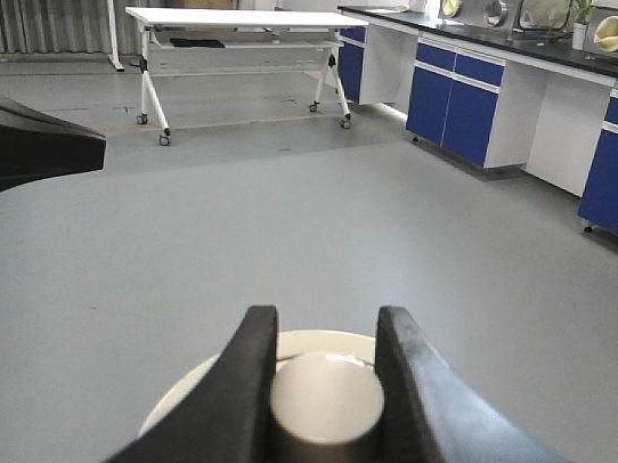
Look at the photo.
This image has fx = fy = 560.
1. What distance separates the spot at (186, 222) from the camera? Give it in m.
~2.50 metres.
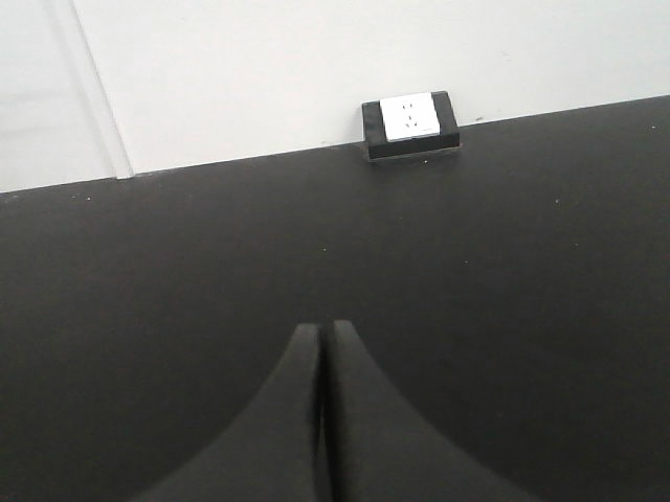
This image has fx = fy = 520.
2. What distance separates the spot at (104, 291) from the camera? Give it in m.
~0.61 metres.
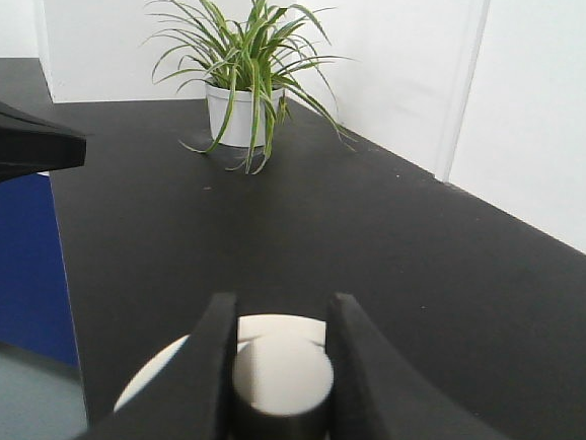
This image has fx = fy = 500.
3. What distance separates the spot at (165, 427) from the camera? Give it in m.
~0.07 metres.
